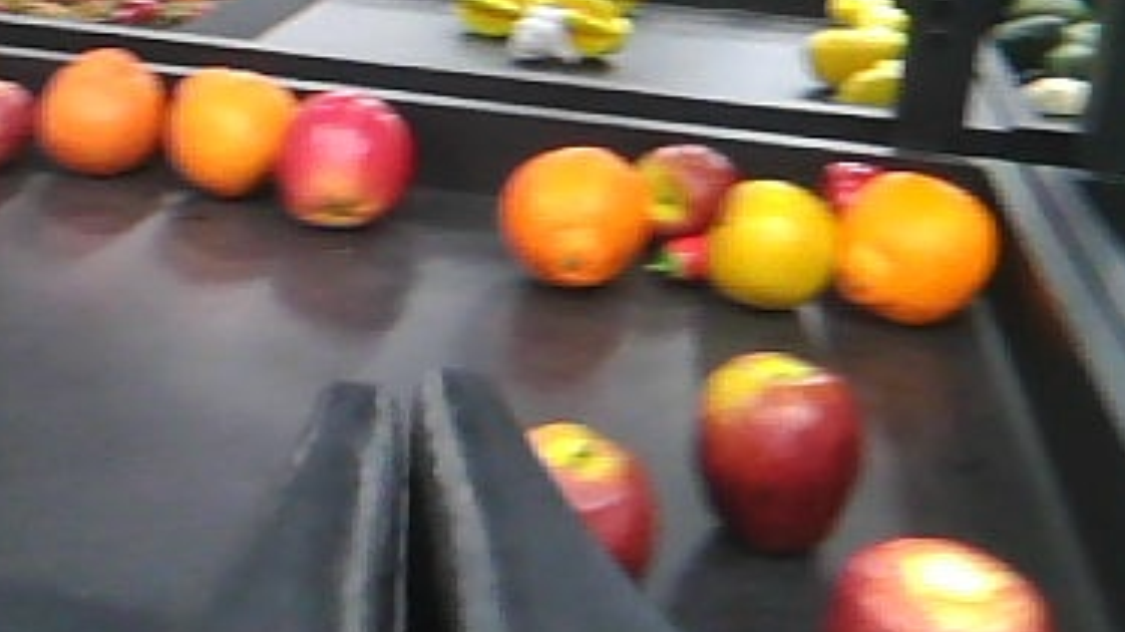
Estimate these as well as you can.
### Teleop here, how wide is the dark red apple @ x=344, y=167 so I can set the jaws?
about 9.3 cm

